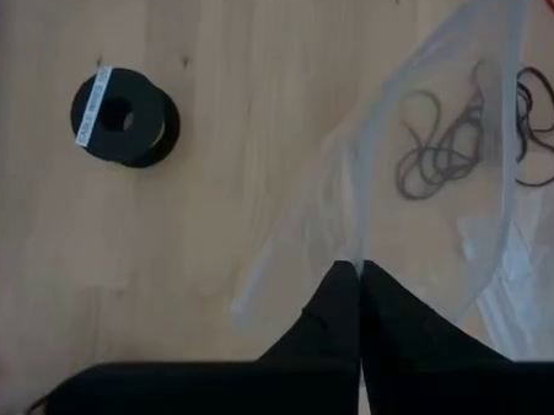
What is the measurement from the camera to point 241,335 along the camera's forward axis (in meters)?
0.311

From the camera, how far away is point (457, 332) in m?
0.064

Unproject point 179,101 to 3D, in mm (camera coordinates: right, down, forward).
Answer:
(-76, -84, 325)

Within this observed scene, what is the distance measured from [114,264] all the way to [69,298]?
0.149 feet

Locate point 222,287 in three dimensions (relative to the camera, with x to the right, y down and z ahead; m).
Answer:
(-0.041, 0.062, 0.315)

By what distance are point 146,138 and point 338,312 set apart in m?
0.252

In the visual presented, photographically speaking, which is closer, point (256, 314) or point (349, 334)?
point (349, 334)

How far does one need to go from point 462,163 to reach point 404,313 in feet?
0.831

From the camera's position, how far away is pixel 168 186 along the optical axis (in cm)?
32.4

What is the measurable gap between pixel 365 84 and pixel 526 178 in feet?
0.472

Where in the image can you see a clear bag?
(444, 167)

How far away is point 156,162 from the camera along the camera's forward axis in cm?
32.5

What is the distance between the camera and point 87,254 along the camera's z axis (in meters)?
0.331

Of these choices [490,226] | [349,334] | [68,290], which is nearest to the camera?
[349,334]

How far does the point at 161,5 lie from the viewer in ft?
1.083

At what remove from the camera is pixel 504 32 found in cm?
29.0

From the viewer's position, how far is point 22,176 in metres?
0.342
